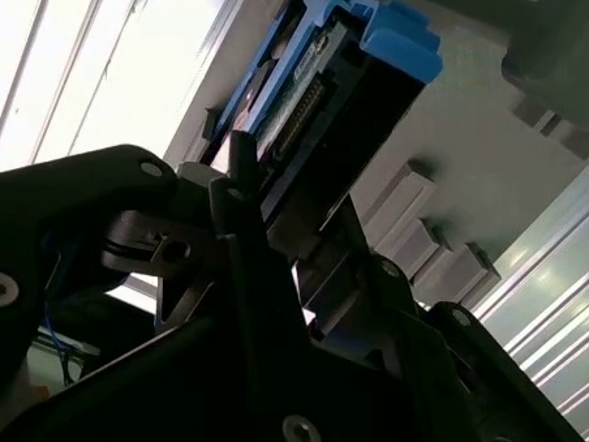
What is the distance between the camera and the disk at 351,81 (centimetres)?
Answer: 11.5
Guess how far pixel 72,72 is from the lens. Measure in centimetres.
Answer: 25.9
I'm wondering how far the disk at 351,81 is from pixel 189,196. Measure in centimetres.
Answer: 4.4
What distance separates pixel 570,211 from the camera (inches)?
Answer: 12.6
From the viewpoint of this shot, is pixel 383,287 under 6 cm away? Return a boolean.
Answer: false
